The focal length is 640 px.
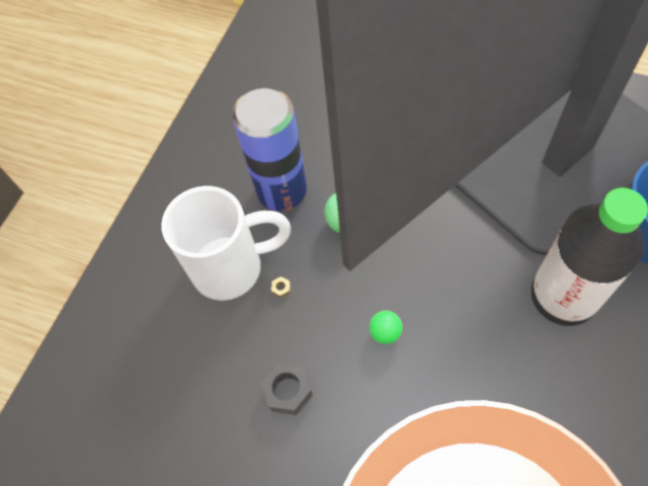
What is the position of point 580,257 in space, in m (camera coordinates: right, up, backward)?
(0.198, -0.011, -0.481)

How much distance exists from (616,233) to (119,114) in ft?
5.025

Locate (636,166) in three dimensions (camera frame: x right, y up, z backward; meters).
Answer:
(0.323, 0.079, -0.642)

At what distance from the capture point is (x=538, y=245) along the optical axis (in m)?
0.609

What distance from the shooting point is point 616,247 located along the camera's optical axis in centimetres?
46.4

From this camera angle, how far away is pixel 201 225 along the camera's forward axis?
0.611 m

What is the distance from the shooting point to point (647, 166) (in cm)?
56.7

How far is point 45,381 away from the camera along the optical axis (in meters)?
0.593

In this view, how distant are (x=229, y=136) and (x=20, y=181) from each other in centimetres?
116.6

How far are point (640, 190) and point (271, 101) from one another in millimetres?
359

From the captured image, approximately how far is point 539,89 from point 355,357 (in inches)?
11.07

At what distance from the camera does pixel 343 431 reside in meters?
0.552

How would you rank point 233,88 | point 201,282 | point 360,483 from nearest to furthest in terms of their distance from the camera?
point 360,483 < point 201,282 < point 233,88

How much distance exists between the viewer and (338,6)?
10.41 inches

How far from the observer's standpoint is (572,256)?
0.486 meters

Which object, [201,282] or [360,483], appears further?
[201,282]

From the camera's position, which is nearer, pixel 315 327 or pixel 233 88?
pixel 315 327
